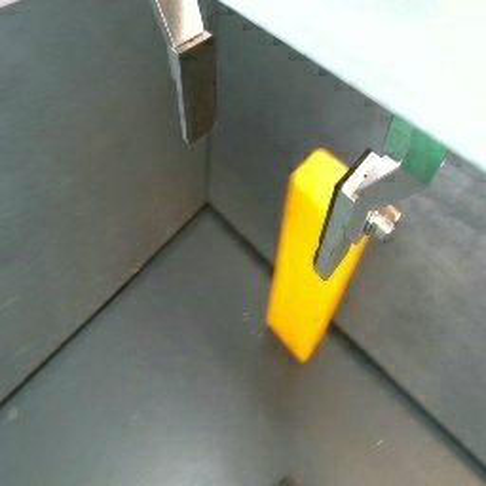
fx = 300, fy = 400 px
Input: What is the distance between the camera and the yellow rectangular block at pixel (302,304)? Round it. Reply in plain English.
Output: By my estimate, the yellow rectangular block at pixel (302,304) is 24 centimetres from the camera.
